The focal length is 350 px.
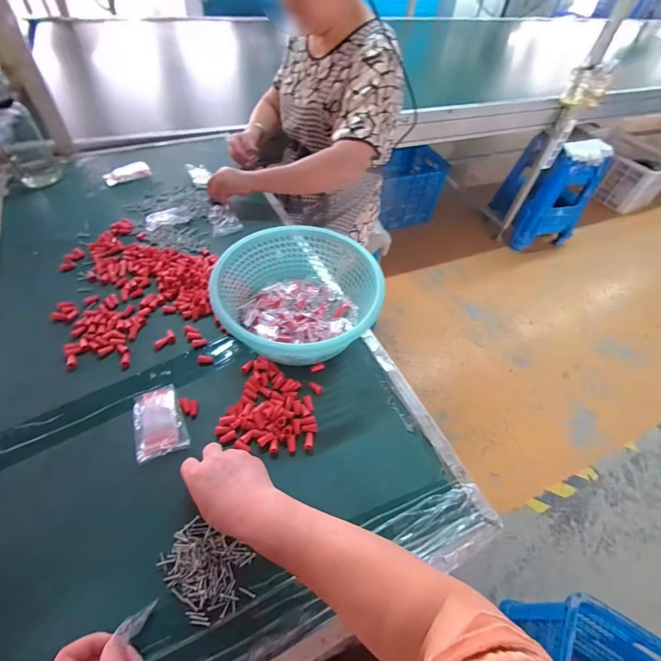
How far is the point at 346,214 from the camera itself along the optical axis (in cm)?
102.4

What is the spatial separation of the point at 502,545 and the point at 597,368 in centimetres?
92.9

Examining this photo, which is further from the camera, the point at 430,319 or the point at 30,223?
the point at 430,319

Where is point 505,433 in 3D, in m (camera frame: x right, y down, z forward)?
(0.689, 0.407, 1.394)

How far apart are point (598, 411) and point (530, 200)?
3.807 feet

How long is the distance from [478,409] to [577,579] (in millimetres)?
601

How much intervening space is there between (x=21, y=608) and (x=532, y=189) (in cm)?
233.5

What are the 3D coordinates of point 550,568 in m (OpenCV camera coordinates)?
(0.698, 0.754, 1.120)

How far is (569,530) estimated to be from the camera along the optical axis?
1.19 metres

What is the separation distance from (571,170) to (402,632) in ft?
7.22

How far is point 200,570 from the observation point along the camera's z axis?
40.0 centimetres

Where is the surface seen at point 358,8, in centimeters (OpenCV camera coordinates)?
(6.3, -73.3, 80.5)

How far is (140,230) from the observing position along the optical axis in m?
0.78

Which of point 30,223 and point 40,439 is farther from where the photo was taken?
point 30,223

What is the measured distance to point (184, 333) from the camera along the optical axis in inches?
24.12

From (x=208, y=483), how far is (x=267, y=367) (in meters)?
0.22

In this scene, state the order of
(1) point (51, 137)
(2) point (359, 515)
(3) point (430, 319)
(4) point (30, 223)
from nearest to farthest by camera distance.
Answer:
(2) point (359, 515) → (4) point (30, 223) → (1) point (51, 137) → (3) point (430, 319)

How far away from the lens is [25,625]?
14.36 inches

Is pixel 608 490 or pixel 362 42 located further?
pixel 608 490

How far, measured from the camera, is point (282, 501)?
0.36 meters

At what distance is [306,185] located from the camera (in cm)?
87.9

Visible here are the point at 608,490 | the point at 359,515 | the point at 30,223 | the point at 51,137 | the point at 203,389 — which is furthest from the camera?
the point at 608,490

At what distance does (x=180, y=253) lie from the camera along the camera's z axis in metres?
0.73
